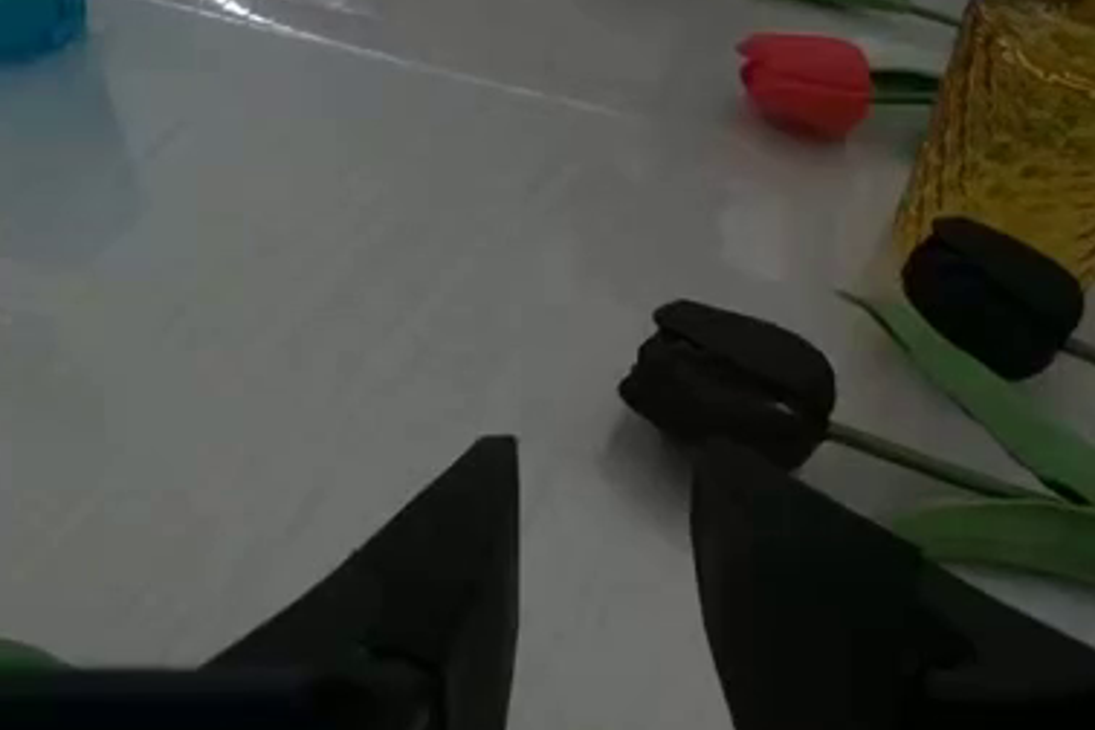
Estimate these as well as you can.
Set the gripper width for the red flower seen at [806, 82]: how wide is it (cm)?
Maybe 4.4 cm.
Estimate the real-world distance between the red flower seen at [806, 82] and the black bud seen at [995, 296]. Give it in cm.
Estimated: 12.3 cm.
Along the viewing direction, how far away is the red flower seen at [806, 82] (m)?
The depth is 0.326 m.
